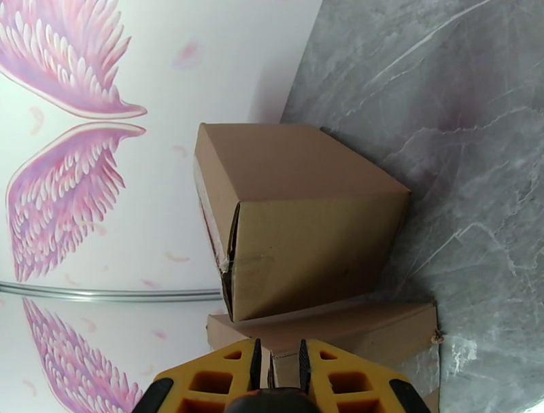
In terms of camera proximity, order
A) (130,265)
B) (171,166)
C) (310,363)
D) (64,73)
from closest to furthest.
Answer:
(310,363) → (64,73) → (171,166) → (130,265)

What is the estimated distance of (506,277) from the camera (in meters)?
0.157

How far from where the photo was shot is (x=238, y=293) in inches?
9.02

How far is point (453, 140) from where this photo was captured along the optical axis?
211mm

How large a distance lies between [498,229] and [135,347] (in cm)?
91.1

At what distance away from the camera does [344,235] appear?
0.781 feet

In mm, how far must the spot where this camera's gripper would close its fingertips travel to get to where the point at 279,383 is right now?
90

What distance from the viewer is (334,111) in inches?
15.12

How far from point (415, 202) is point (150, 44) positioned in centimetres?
45.4

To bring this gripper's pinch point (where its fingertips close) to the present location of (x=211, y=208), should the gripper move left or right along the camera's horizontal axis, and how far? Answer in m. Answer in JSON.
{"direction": "left", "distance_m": 0.065}

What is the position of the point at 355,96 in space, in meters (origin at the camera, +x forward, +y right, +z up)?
(0.339, 0.097, 0.141)

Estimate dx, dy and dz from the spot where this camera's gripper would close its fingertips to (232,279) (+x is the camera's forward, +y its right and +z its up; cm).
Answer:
(13.3, -3.9, -0.9)

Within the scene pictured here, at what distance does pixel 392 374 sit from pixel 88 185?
65.7 cm

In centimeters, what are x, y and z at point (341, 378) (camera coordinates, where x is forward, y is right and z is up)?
(6.8, 1.7, -4.8)

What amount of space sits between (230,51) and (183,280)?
684 millimetres

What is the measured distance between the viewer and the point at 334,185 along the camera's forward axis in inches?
9.15

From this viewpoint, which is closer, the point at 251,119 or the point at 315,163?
the point at 315,163

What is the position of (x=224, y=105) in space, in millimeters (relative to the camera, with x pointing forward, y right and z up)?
(507, -101, 188)

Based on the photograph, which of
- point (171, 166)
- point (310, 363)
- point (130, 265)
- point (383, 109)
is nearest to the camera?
point (310, 363)

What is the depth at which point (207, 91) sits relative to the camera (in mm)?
477

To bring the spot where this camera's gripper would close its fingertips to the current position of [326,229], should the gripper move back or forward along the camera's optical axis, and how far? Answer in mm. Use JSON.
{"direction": "forward", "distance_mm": 137}

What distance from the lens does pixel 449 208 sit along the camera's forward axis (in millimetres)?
218

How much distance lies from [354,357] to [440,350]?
0.678 feet

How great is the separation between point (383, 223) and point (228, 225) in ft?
0.454

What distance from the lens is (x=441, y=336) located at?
209 millimetres

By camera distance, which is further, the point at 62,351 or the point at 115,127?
the point at 62,351

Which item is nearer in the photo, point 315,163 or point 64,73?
point 315,163
